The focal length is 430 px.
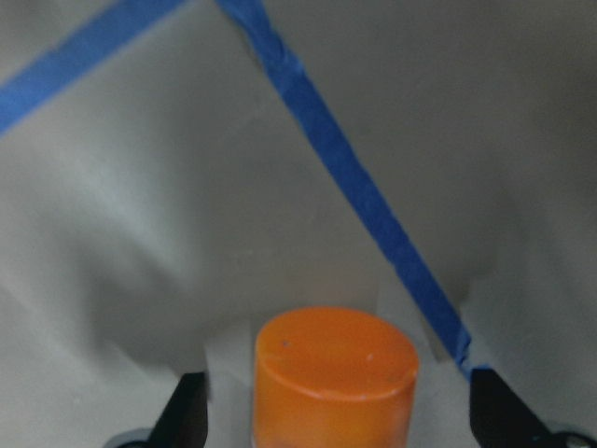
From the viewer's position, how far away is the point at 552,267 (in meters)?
0.155

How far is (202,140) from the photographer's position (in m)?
0.129

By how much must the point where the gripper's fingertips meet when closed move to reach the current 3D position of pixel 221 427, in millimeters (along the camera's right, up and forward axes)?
(-42, -19, 2)

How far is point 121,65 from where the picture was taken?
0.394ft

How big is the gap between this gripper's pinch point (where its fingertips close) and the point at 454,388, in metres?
0.048

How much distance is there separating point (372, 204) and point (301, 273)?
0.108 ft

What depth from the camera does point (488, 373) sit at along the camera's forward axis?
13.8 cm

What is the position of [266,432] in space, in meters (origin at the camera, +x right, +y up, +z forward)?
(-0.012, -0.068, 0.140)

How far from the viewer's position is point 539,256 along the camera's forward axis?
0.153 metres

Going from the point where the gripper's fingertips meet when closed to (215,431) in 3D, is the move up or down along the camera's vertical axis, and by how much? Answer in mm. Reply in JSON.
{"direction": "down", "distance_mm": 20}

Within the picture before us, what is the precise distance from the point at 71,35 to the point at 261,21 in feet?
0.170

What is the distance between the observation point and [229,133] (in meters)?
0.129

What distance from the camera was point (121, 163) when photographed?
0.129 metres

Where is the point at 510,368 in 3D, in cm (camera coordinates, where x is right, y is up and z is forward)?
(8.1, -5.7, 16.8)

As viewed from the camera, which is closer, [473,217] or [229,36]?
[229,36]

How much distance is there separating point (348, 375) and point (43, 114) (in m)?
0.118

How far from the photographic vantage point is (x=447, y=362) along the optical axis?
164 mm

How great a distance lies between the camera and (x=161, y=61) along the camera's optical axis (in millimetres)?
121

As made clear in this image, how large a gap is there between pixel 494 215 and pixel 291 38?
8.8 cm

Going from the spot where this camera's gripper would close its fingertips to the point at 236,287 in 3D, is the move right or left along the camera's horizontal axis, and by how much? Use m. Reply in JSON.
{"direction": "left", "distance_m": 0.034}

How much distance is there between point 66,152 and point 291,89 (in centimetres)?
6.8

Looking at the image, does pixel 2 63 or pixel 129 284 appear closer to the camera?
pixel 2 63

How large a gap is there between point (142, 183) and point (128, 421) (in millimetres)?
90

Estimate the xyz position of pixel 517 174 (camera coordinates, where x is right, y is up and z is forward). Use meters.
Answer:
(0.071, 0.016, 0.143)
